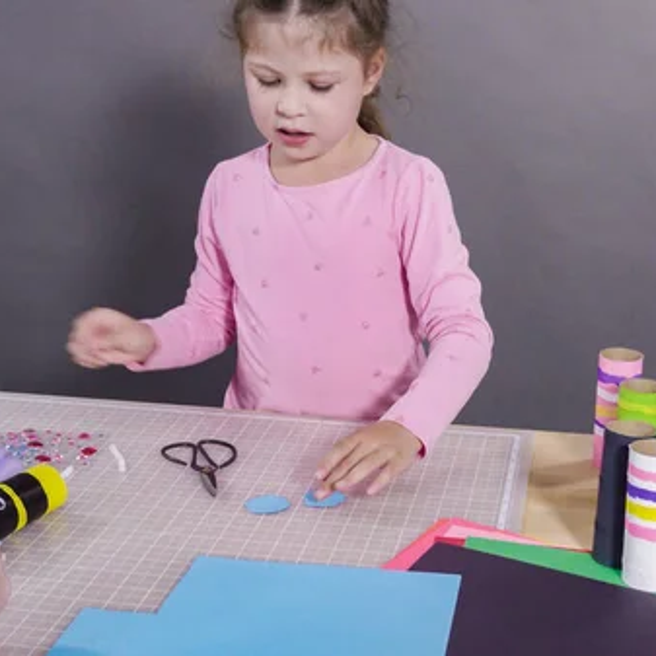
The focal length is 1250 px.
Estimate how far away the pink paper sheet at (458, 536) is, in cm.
111.3
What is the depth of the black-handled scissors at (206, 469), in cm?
128.1
